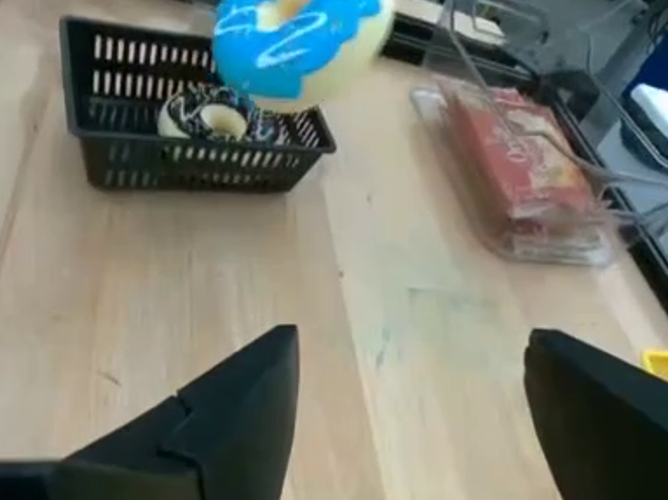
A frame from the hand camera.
I want to know how far the point at (388, 234) is from the camera. Tell me briefly.
=> Relative to the camera, the point at (388, 234) sits at a depth of 40.6 centimetres.
How far is the chocolate-and-white doughnut at (199, 114) from me, looking through this camera? Tell me briefly.
=> The camera sees the chocolate-and-white doughnut at (199, 114) at a depth of 36.7 centimetres.
depth of the point at (314, 328)
Tell me briefly.
=> The z-distance from the camera to the point at (314, 328) is 32.7 centimetres.
Along the viewing direction, how far away is the point at (536, 206)? Tell me briefly.
=> The point at (536, 206) is at a depth of 42.4 centimetres.
Estimate how far from the lens the point at (306, 326) is. Tell me briefly.
=> Relative to the camera, the point at (306, 326) sits at a depth of 32.6 centimetres.
Is the gap between the camera and the point at (110, 263) smaller than 24 centimetres? (Y/N)
=> N
Depth of the point at (302, 317) from the viewer? Tell me briefly.
=> The point at (302, 317) lies at roughly 33.0 centimetres from the camera.
